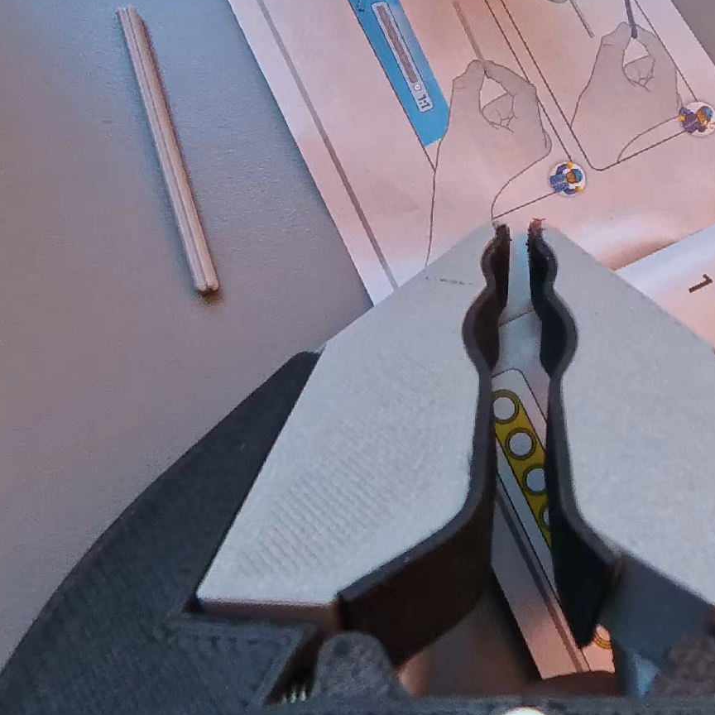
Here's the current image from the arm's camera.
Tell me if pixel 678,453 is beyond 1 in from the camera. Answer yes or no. Yes.
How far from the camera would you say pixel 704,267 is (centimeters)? 13.9 cm or so.
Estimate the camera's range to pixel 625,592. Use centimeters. 6.6 cm or so.
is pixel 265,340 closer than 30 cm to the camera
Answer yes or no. Yes.
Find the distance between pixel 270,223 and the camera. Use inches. It's roughly 6.2 in from the lens.
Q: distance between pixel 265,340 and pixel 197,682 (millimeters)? About 93 mm apart.
